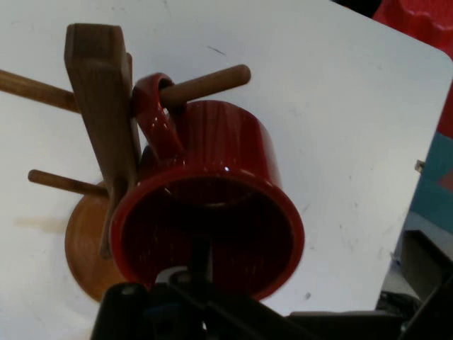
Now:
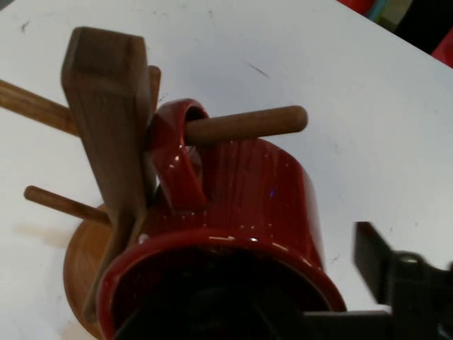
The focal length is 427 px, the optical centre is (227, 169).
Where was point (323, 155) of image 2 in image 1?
[283, 121]
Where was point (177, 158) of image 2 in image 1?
[156, 118]
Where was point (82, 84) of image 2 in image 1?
[81, 66]
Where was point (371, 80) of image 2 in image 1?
[318, 48]
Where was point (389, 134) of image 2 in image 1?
[340, 94]
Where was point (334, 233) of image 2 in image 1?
[301, 187]
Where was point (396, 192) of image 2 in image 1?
[351, 144]
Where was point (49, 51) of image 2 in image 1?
[18, 57]
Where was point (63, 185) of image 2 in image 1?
hidden
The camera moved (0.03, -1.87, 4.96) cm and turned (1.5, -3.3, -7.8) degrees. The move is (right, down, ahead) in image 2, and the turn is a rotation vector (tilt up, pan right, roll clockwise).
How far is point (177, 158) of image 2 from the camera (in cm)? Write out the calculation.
Same point in image 1: (156, 118)
Lens distortion: small
Corrected for the turn = (156, 118) rotated by (-1.5, 3.3, 7.8) degrees = (188, 122)
Disparity in y = 122 - 158 = -36 px
Pixels from centre = 122 - 169 = -47 px
Depth = (focal length · move down - pixels from centre · move ahead) / disparity = (427 · (-1.87) - (-47) · 4.96) / (-36) = (-798.49 - (-233.12)) / (-36) = -565.37 / (-36) = 15.7 cm
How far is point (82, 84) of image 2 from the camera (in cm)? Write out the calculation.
Same point in image 1: (81, 66)
Lens distortion: small
Corrected for the turn = (81, 66) rotated by (-1.5, 3.3, 7.8) degrees = (123, 63)
Disparity in x = 123 - 82 = 41 px
Pixels from centre = 123 - 227 = -104 px
Depth = (focal length · move right - pixels from centre · move ahead) / disparity = (427 · 0.03 - (-104) · 4.96) / 41 = (12.81 - (-515.84)) / 41 = 528.65 / 41 = 12.9 cm
